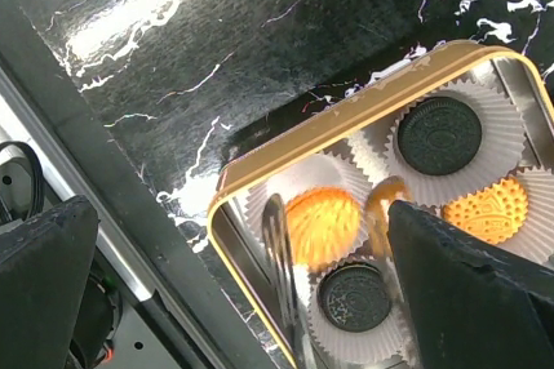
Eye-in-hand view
Input: Does nudging the round black cookie seen at (439, 133) toward the right edge of the picture mean closing in on the orange cookie seen at (324, 214) sideways?
Output: No.
Input: As the wrist camera sees it, which direction, left or right, brings the gripper toward contact with the orange cookie seen at (324, 214)?
Output: Right.
Input: Reading the camera's view from left to right, is the gripper reached before the round black cookie seen at (439, 133)?
Output: Yes.
